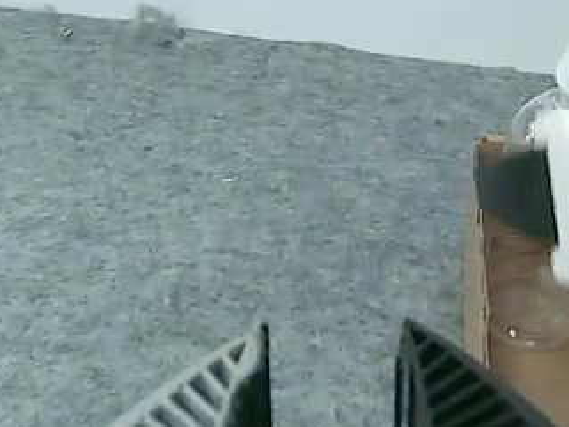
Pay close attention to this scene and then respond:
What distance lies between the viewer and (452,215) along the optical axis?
387mm

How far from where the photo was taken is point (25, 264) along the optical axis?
35.0 cm

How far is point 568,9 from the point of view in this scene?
1.660ft

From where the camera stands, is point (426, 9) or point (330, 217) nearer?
point (330, 217)

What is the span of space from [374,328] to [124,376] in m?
0.098

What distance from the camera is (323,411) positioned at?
0.286 metres

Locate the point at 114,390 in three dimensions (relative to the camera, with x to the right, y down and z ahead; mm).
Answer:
(-62, 65, 298)

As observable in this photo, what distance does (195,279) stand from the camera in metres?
0.343

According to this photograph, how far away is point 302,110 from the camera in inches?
17.86

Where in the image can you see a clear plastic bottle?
(534, 305)

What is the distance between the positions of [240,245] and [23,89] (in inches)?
7.39

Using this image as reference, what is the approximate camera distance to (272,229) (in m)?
0.372

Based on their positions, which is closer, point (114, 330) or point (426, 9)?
point (114, 330)

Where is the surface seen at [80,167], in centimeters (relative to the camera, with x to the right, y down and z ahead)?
(-10.0, -2.3, 40.8)

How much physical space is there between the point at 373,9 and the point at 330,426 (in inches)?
13.43

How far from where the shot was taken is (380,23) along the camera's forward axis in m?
0.549

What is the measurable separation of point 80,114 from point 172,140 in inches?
2.32
